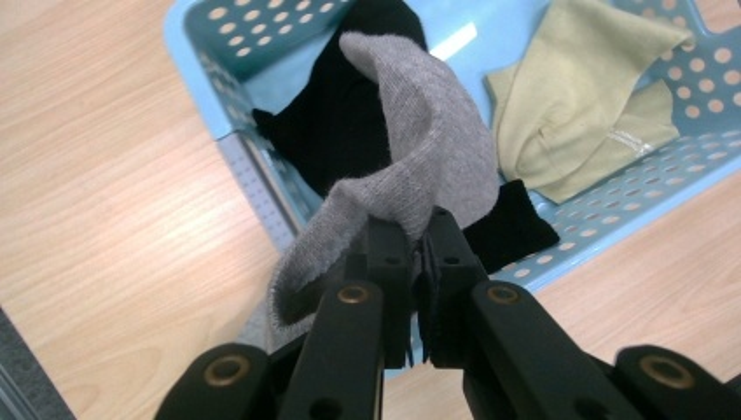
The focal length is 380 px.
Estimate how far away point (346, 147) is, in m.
0.25
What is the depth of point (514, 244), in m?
0.23
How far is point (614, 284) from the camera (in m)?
0.29
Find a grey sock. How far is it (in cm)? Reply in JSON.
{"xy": [387, 196], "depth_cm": 9.7}
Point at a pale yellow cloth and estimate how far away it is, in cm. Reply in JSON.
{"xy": [577, 126], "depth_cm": 26.3}
